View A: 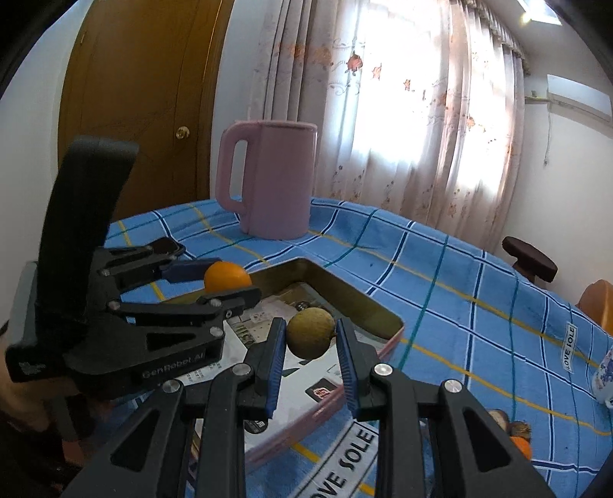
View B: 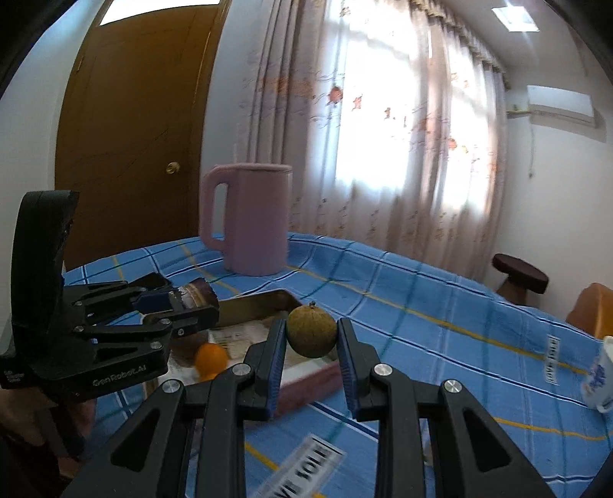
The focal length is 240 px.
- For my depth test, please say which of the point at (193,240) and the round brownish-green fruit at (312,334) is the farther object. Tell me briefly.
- Farther: the point at (193,240)
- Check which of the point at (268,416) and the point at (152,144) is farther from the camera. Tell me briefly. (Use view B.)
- That's the point at (152,144).
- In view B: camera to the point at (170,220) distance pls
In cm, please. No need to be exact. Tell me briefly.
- The camera is 96 cm from the point at (170,220).
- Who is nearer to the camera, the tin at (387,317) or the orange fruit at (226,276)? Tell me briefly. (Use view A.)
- The orange fruit is closer to the camera.
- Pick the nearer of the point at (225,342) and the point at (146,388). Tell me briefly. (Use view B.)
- The point at (146,388).
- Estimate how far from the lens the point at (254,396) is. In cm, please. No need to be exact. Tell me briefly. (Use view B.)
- The point at (254,396) sits about 7 cm away.
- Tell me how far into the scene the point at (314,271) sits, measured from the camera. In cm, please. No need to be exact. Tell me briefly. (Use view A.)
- Depth: 29 cm.
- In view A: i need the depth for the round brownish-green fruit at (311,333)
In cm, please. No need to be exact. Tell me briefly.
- Looks like 11 cm.
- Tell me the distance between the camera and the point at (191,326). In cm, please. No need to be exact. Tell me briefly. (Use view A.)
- 11 cm from the camera.
